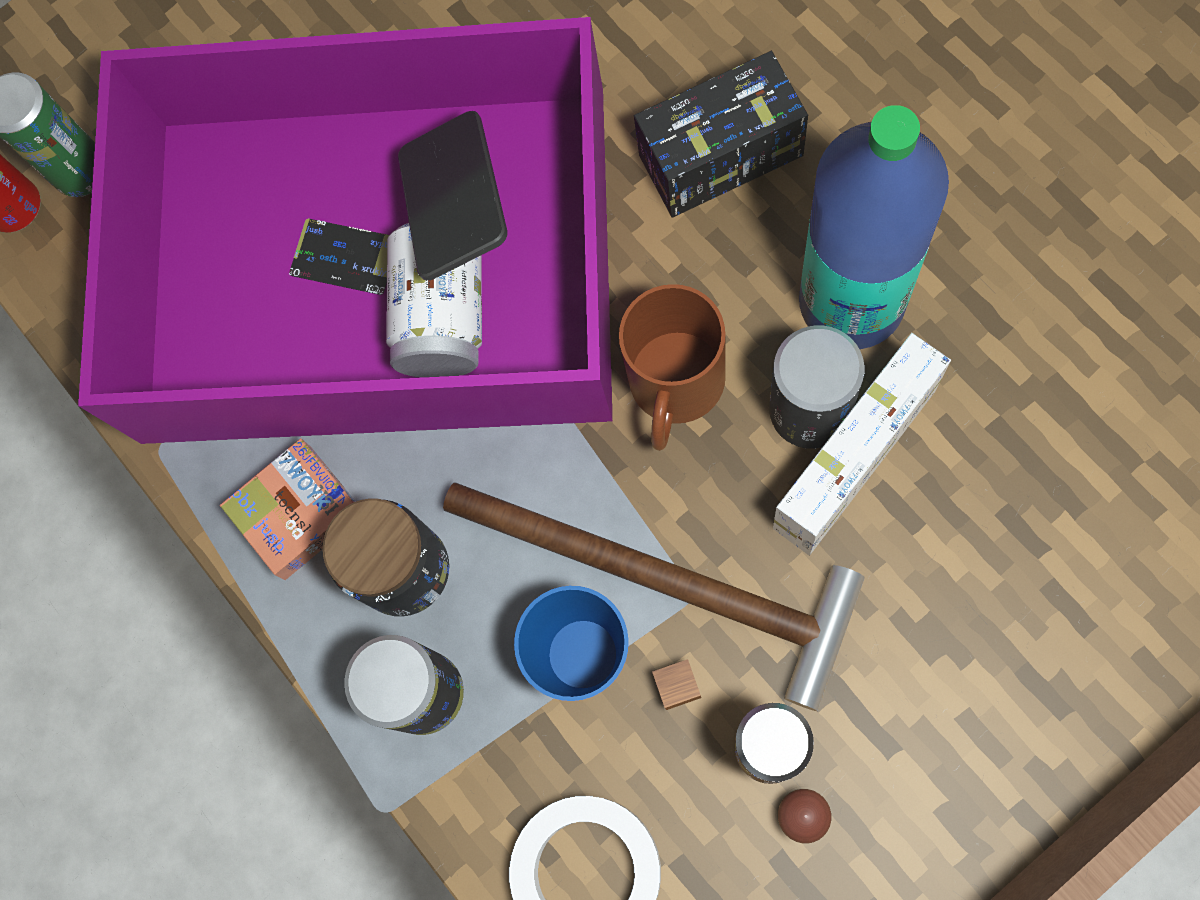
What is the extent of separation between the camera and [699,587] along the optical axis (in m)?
1.11

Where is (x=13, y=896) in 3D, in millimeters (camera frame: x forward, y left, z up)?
(1819, 750, -571)

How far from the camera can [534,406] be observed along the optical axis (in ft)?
3.68

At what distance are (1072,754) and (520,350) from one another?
0.54 meters

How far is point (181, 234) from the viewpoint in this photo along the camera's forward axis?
1.24 metres

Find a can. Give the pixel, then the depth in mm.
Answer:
[403, 686], 1011 mm

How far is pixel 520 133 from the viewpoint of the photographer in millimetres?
1237

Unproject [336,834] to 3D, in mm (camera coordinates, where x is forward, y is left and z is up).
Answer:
(1802, 334, -487)

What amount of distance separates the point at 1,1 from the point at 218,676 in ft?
3.56

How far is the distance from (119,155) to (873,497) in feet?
2.21

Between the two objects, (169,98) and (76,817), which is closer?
(169,98)

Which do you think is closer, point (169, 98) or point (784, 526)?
point (784, 526)

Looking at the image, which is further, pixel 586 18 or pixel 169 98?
pixel 169 98

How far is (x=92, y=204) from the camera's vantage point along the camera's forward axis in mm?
1126

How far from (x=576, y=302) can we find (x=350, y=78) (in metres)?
0.27

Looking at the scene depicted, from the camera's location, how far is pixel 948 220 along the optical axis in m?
1.19

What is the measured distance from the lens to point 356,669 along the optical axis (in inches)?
40.04

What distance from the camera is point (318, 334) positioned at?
1.21 m
